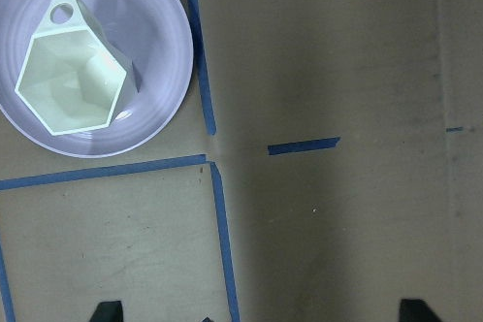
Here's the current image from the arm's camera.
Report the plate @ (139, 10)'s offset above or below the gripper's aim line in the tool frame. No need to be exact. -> Up by 6 in
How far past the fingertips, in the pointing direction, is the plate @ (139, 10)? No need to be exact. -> 12 in
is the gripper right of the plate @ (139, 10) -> Yes
